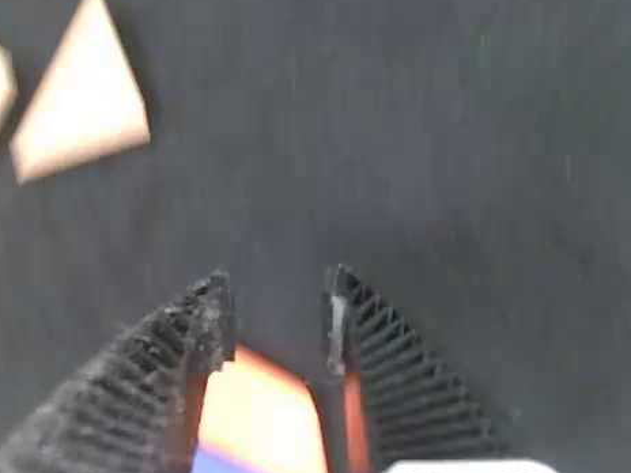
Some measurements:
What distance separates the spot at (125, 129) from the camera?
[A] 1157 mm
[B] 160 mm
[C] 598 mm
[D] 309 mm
B
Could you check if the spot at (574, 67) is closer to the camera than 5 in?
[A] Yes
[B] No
B
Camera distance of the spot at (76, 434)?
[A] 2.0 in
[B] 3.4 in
B
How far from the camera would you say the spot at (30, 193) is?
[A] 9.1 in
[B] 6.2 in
B
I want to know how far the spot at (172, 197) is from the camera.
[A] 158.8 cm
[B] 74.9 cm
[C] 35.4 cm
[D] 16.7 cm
D
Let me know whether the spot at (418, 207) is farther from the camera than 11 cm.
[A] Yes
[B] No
A
